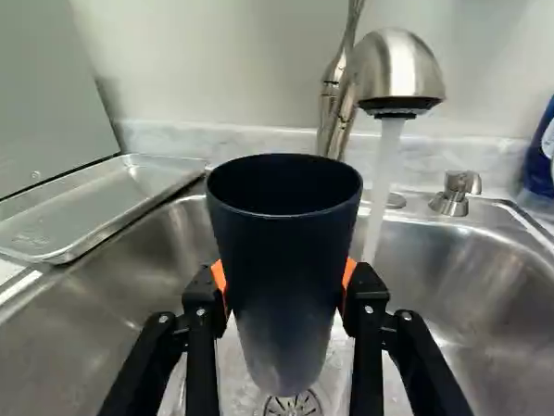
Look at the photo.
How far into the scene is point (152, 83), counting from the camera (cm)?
49.0
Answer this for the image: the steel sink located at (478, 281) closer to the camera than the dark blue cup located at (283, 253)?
no
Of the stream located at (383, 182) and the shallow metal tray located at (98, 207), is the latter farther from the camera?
yes
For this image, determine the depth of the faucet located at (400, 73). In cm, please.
12.4
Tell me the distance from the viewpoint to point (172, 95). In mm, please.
491
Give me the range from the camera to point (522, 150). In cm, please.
34.5
